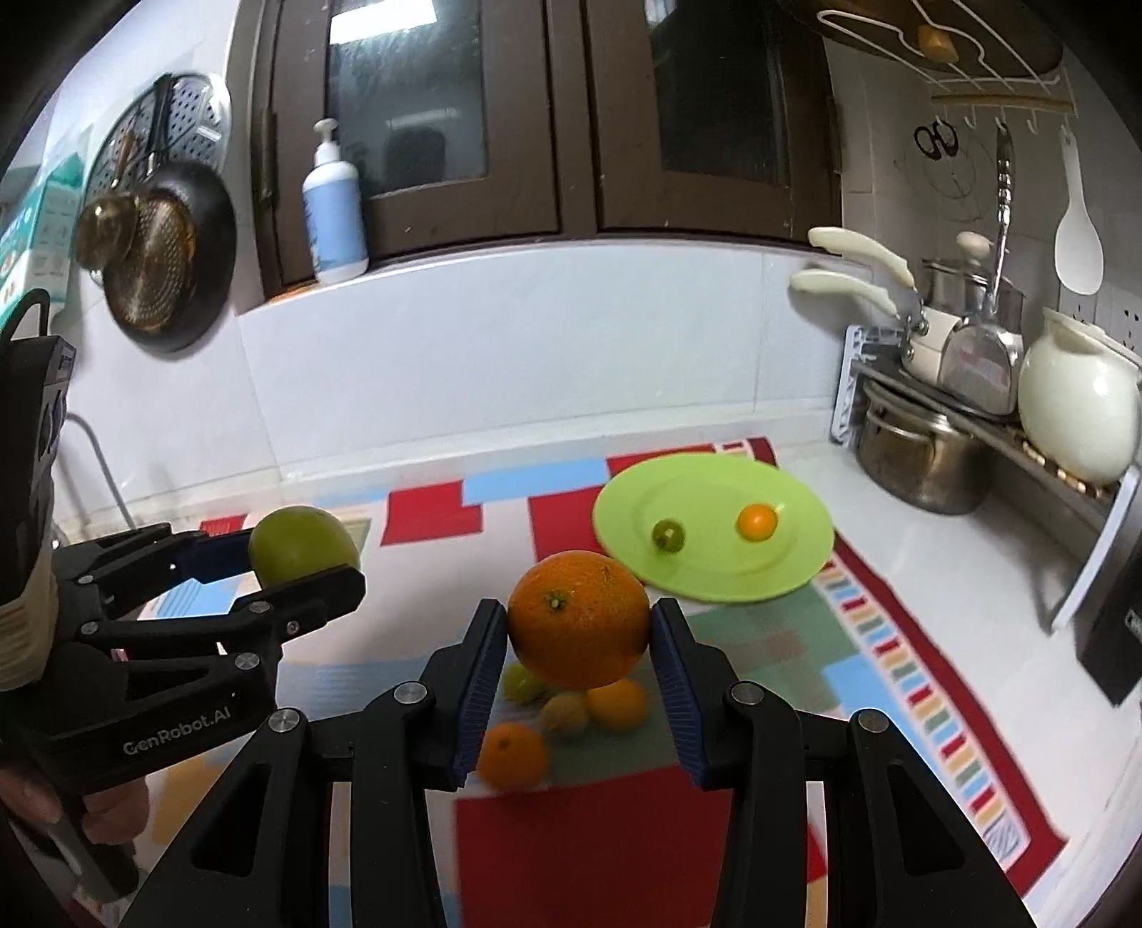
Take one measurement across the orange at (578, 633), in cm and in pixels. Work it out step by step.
Physical size ≈ 3.8 cm
Opposite edges: (578, 550), (578, 689)
Size in pixels = 689 - 550 = 139 px
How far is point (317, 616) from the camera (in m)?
0.119
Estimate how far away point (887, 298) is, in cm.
36.3
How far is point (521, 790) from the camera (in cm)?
20.1
